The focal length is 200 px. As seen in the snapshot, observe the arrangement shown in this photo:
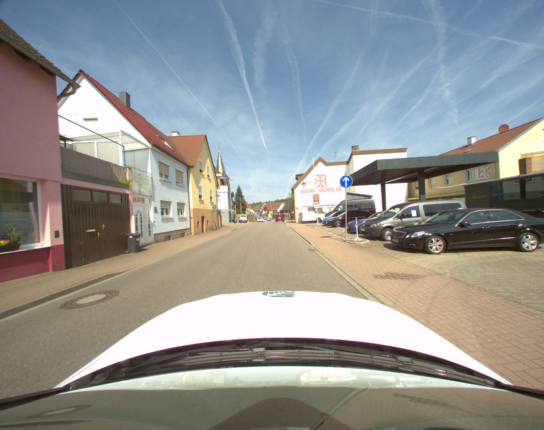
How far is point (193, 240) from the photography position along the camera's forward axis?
14.1 m

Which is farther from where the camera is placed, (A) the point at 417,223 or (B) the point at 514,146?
(B) the point at 514,146

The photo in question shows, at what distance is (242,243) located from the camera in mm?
11420

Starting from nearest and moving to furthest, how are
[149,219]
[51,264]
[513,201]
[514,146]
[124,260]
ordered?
[51,264] → [124,260] → [149,219] → [513,201] → [514,146]

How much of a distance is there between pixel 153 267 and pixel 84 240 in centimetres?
301

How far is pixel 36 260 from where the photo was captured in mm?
5846

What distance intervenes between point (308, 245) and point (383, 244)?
3346mm

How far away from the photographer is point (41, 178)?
606cm

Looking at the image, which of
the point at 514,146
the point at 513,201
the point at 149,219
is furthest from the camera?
the point at 514,146

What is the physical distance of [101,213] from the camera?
828 centimetres

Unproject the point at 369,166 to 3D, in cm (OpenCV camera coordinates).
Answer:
(627, -313, 1362)

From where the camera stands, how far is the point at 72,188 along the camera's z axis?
7.05 metres

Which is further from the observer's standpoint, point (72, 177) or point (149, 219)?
point (149, 219)

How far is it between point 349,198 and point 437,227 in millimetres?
17786

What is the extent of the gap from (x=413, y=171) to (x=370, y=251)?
9.92 m

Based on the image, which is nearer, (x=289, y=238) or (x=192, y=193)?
(x=289, y=238)

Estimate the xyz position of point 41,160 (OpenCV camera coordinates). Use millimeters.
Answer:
(-7003, -1576, 6092)

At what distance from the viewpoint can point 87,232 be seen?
24.7ft

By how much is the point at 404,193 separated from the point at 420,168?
65.0 ft

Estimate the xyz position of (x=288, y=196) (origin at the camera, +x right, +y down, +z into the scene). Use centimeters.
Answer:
(364, -496, 6047)

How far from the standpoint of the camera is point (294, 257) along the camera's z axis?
739 cm

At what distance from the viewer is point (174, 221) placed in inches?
606

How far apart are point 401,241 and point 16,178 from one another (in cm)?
1218
